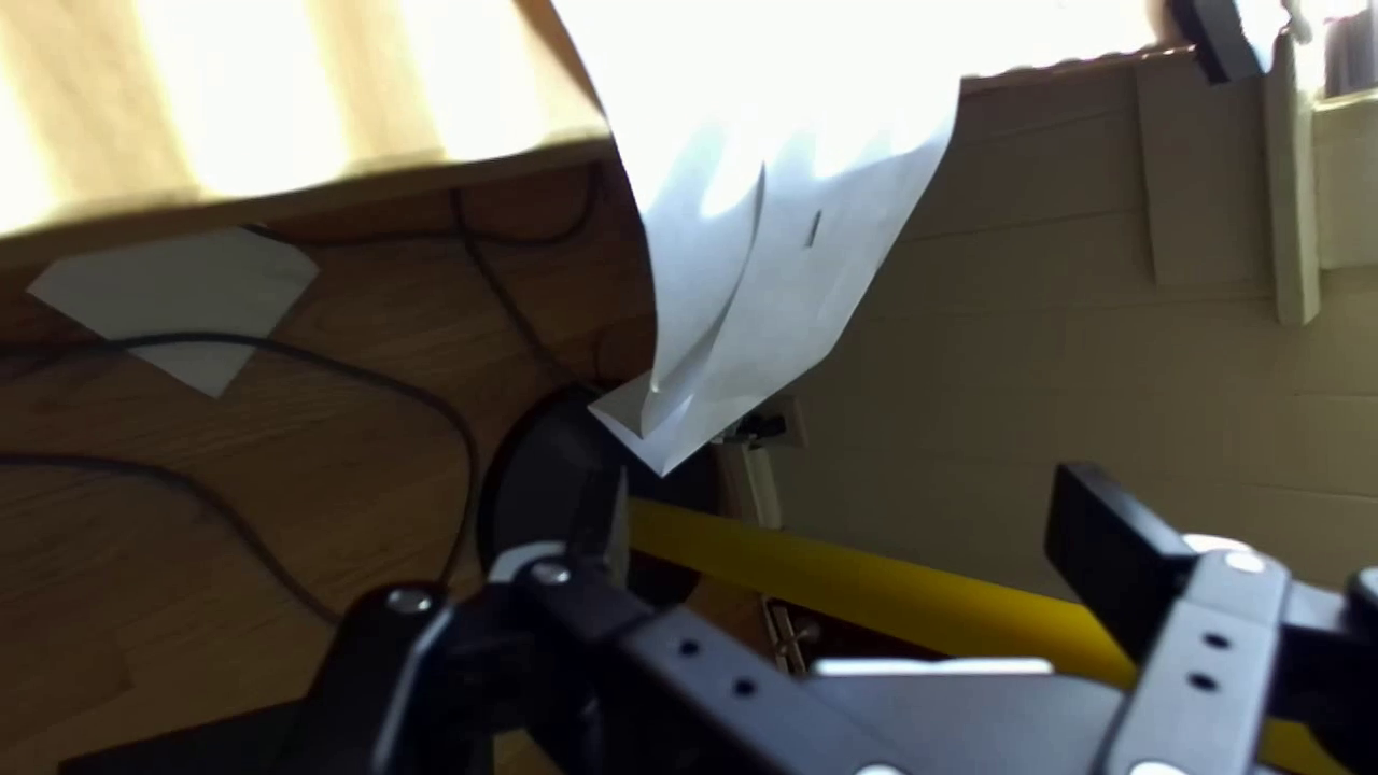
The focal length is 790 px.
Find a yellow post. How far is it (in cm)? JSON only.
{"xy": [969, 617], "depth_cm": 63.9}
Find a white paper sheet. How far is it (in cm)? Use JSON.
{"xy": [811, 87], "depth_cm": 15.6}
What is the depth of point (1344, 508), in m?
0.69
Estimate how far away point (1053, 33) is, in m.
0.23
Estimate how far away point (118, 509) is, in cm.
65.9
